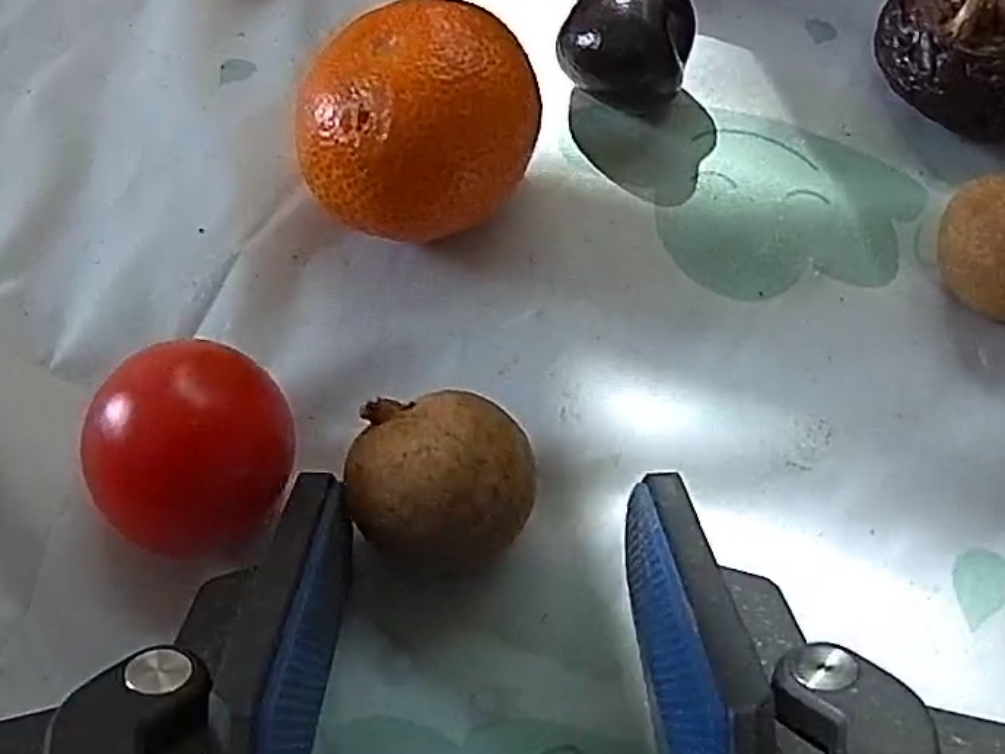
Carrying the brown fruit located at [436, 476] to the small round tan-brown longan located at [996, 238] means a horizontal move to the right in the frame.
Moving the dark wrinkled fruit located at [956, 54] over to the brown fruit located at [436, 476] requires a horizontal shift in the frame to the left.
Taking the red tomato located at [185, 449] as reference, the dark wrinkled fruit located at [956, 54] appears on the right side in the photo.
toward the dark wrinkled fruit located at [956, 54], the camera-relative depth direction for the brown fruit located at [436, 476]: farther
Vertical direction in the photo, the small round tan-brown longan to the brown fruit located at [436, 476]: down.
